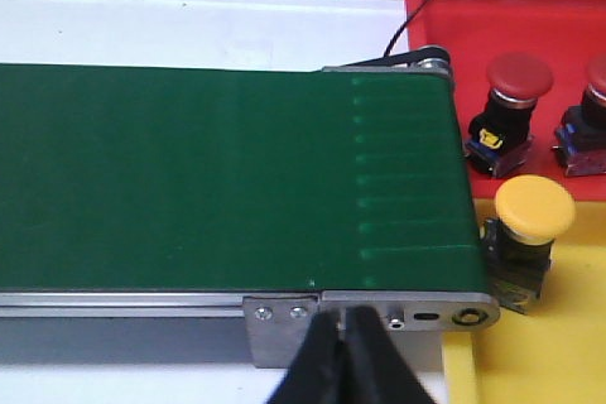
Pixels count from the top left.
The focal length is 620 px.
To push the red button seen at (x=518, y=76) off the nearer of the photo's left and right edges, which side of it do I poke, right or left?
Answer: Left.
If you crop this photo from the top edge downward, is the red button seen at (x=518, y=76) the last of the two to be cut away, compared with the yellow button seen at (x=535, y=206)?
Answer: No.
